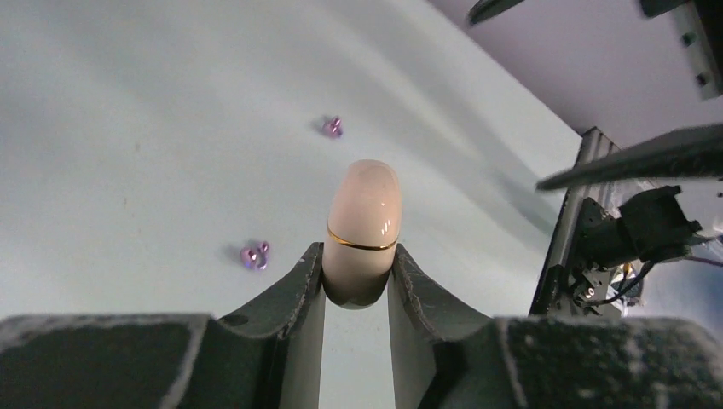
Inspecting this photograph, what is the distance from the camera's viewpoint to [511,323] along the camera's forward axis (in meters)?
0.033

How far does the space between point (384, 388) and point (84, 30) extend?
18.73 inches

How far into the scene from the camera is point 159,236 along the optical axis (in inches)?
12.76

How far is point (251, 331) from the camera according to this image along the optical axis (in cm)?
6.5

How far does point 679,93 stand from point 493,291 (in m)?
0.525

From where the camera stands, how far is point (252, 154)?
39.8 centimetres

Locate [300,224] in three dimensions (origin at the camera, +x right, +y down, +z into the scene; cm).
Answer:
(-6.7, 2.1, 38.6)

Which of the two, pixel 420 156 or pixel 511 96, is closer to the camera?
pixel 420 156

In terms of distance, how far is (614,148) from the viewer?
0.736 m

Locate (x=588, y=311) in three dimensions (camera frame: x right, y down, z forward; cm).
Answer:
(30.8, 14.6, 49.9)

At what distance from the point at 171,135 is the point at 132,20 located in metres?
0.156

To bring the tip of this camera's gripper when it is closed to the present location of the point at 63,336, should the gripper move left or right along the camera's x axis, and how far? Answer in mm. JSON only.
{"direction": "left", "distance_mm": 25}

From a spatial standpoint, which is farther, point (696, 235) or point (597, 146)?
point (597, 146)

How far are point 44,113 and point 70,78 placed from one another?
0.151 feet

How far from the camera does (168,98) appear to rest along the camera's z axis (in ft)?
1.264

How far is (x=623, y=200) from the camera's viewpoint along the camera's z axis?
0.659 m

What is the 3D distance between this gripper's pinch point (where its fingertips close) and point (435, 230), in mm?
322

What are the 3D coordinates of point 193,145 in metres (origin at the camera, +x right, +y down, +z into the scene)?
(-0.174, -0.061, 0.375)

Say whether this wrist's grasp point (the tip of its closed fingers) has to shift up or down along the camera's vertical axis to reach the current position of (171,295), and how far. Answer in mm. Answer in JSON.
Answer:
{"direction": "down", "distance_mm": 58}

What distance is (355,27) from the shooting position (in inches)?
22.24

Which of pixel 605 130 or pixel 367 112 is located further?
pixel 605 130

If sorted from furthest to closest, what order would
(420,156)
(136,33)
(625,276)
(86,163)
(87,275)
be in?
1. (625,276)
2. (420,156)
3. (136,33)
4. (86,163)
5. (87,275)

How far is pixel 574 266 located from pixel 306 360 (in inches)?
21.17

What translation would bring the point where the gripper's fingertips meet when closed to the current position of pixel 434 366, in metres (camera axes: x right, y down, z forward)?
(0.011, 0.003, -0.099)

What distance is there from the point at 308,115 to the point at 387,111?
4.73 inches

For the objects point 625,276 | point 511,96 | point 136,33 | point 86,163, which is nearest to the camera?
point 86,163

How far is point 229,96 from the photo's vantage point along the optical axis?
1.370ft
